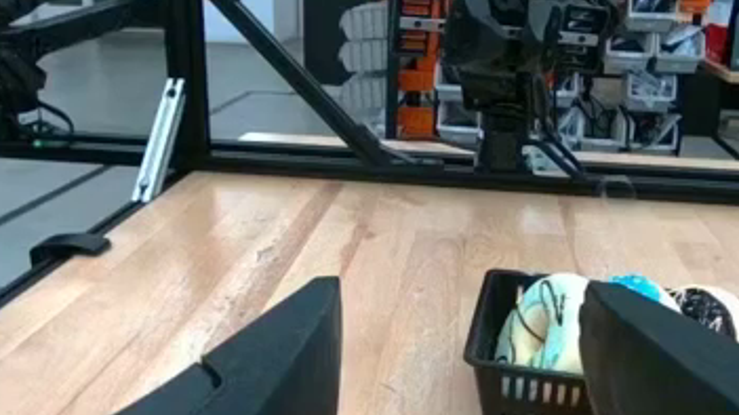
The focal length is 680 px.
the surface at (737,125) to the surface at (628,9) depth separation:
1197 mm
the surface at (28,60) to the surface at (74,270) depth separation:
277 mm
the surface at (426,60) to the surface at (607,323) depth separation:
2583 mm
sensor-to-surface at (636,344) distance:
84 mm
